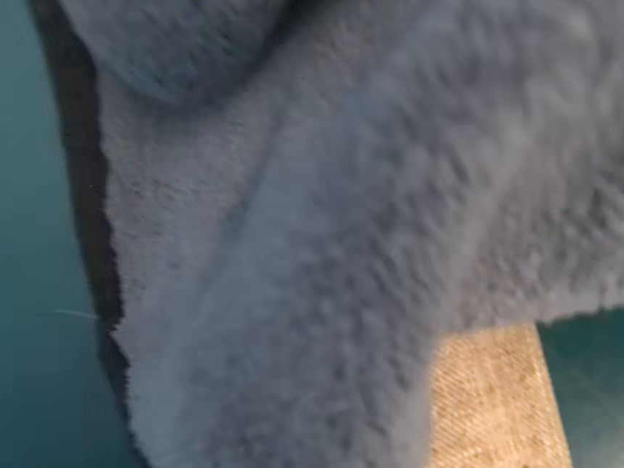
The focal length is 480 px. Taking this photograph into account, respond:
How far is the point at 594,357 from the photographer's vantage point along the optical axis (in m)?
0.104

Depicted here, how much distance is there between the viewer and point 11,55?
0.179 metres

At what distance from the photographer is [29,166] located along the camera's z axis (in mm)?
166

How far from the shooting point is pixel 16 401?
14.4 cm

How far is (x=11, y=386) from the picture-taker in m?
0.146

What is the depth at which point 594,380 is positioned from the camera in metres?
0.102

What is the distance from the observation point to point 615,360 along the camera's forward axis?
10.2cm

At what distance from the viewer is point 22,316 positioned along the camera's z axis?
152mm

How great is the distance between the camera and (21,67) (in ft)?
0.579
